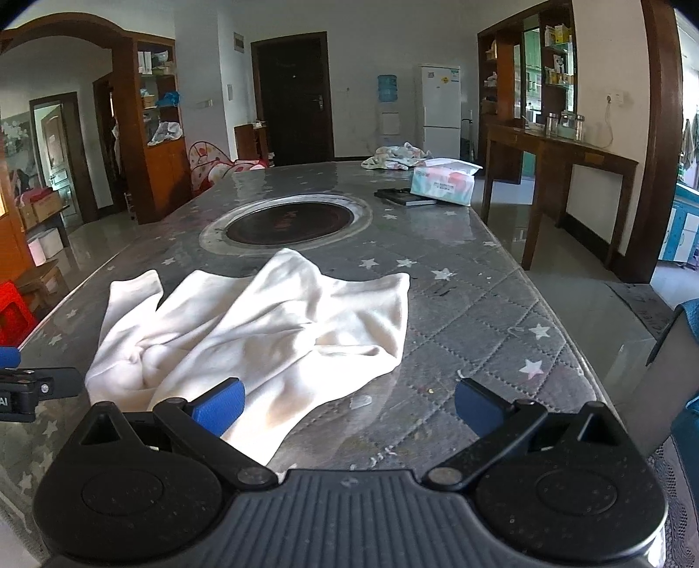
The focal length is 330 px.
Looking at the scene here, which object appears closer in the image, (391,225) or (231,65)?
(391,225)

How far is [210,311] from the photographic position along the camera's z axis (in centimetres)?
31.7

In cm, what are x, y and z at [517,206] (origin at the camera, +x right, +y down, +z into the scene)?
(159.2, -90.4, 269.7)

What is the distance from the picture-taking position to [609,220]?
1.609m

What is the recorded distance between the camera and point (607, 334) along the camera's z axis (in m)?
1.189

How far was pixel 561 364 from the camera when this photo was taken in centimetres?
23.4

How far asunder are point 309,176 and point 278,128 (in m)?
3.876

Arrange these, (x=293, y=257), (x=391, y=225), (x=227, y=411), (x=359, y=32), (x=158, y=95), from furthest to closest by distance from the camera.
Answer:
(x=359, y=32), (x=158, y=95), (x=391, y=225), (x=293, y=257), (x=227, y=411)

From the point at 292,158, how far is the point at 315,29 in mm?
1948

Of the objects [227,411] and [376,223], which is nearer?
[227,411]

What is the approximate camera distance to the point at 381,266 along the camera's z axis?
38.9 centimetres

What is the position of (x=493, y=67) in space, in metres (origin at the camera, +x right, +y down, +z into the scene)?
(1.829, -2.977, 3.001)

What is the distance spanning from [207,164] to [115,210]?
170.1 centimetres

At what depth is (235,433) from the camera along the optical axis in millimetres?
166

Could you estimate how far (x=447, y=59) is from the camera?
3248 millimetres

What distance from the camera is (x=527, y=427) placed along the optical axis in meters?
0.069

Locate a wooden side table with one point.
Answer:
(563, 162)

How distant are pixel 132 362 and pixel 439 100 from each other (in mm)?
4143
